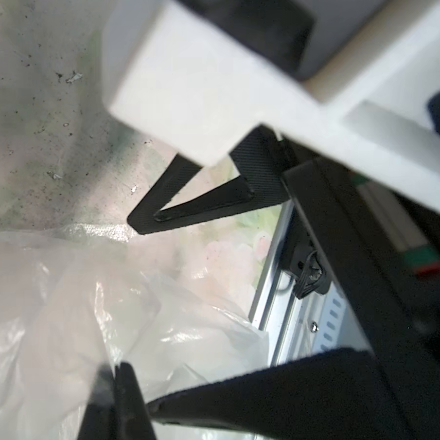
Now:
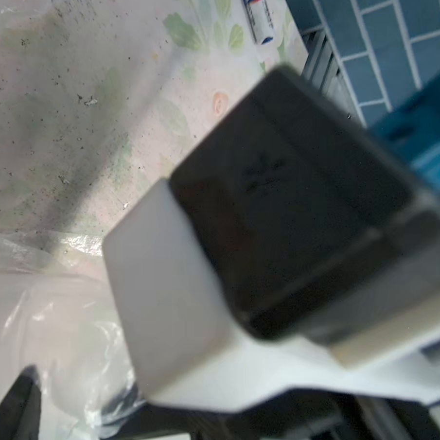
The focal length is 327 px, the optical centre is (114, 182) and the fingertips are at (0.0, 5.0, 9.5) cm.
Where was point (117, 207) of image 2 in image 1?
[124, 194]
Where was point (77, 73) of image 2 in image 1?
[51, 46]
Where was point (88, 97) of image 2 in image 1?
[69, 73]
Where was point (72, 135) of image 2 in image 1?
[56, 122]
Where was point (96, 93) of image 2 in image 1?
[78, 66]
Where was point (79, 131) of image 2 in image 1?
[64, 116]
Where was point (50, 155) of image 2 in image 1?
[33, 151]
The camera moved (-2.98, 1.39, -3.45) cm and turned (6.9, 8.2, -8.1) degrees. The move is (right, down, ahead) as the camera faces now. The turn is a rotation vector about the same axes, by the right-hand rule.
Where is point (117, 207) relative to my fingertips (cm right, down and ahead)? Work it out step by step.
In image 1: (124, 194)
Lens distortion: small
Corrected for the turn = (124, 194) rotated by (-6.9, -8.2, 8.1) degrees = (72, 232)
Disparity in x = 72 - 117 = -45 px
Pixels from centre = 72 - 114 = -42 px
Depth = (focal length * move right - pixels from centre * move ahead) / disparity = (327 * (-2.98) - (-42) * (-3.45)) / (-45) = (-974.46 - 144.9) / (-45) = -1119.36 / (-45) = 24.9 cm
Right of the camera = (x - centre x) * depth / focal length = (117 - 114) * 24.9 / 327 = 0.2 cm
Down from the camera = (y - centre y) * depth / focal length = (207 - 182) * 24.9 / 327 = 1.9 cm
Offset = (right, down, depth) - fingertips = (0.2, 1.9, 24.9) - (0.0, 5.0, 9.5) = (0.2, -3.1, 15.4) cm
Between the fingers? no
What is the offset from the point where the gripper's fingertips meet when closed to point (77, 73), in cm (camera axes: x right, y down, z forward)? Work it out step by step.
In image 1: (51, 46)
Lens distortion: small
Corrected for the turn = (51, 46) rotated by (-6.9, -8.2, 8.1) degrees = (22, 76)
Disparity in x = 22 - 77 = -55 px
Pixels from centre = 22 - 114 = -92 px
Depth = (focal length * move right - pixels from centre * move ahead) / disparity = (327 * (-2.98) - (-92) * (-3.45)) / (-55) = (-974.46 - 317.4) / (-55) = -1291.86 / (-55) = 23.5 cm
Right of the camera: about -2.7 cm
Down from the camera: about -7.4 cm
Offset = (right, down, depth) - fingertips = (-2.7, -7.4, 23.5) - (0.0, 5.0, 9.5) = (-2.7, -12.4, 14.0) cm
Between the fingers? no
